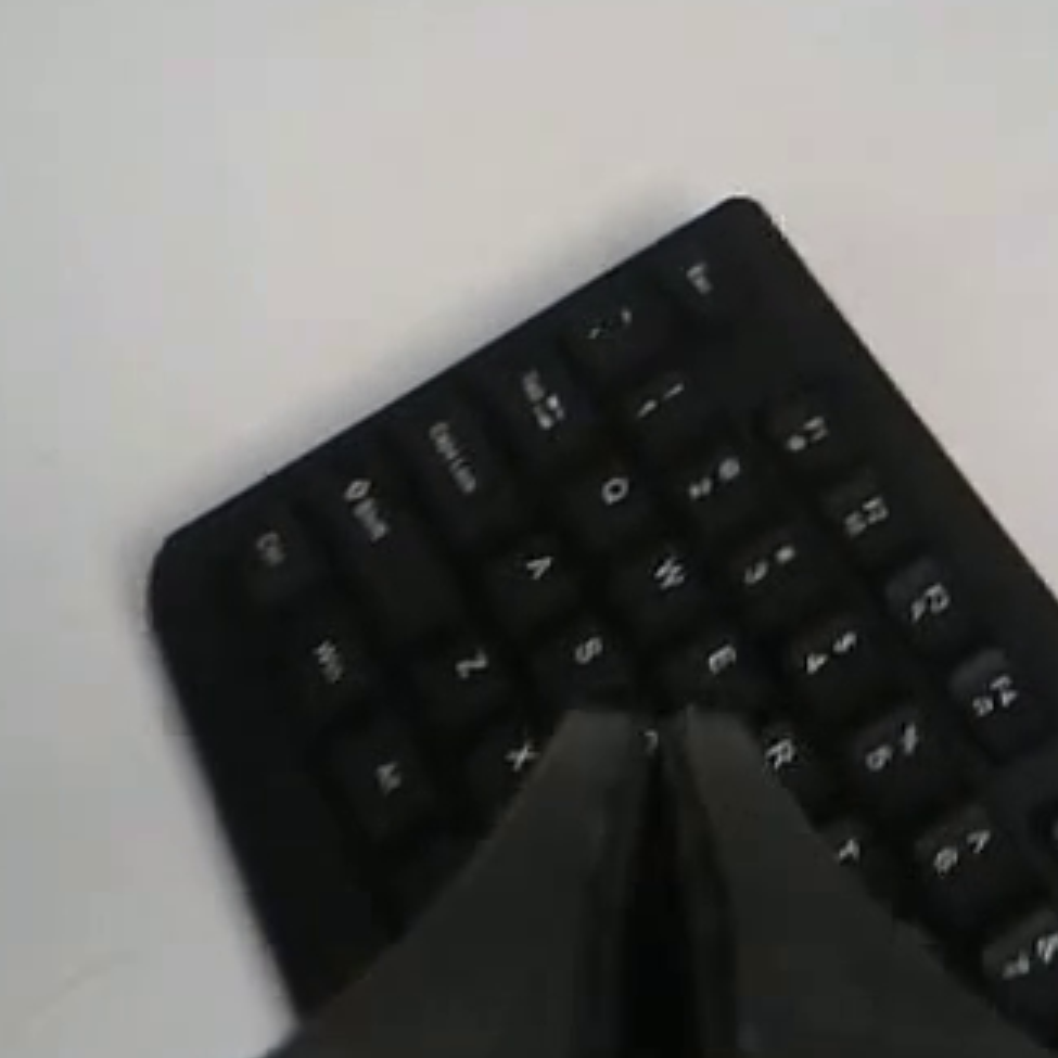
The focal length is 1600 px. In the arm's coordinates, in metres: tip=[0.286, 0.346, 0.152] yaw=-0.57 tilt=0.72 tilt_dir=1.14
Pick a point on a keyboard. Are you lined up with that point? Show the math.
Keyboard: pixel (672, 496)
Spot straight below the gripper: (728, 997)
Gap right in the picture ~ -0.009 m
Gap up in the picture ~ 0.087 m
Picture right, in the arm's axes = (cos(yaw), sin(yaw)) = (cos(-0.57), sin(-0.57)) = (0.842, -0.540)
Picture up, in the arm's axes = (-sin(yaw), cos(yaw)) = (0.540, 0.842)
Move = gap right * picture right + gap up * picture up = -0.009 * (0.842, -0.540) + 0.087 * (0.540, 0.842) = (0.039, 0.078) m
Goal = tip + move = (0.286, 0.346) + (0.039, 0.078) = (0.325, 0.424) m
Length of the move = sqrt(0.039**2 + 0.078**2) = 0.087 m
Lined up (within 0.02 m)? 0.087 >= 0.02, so no
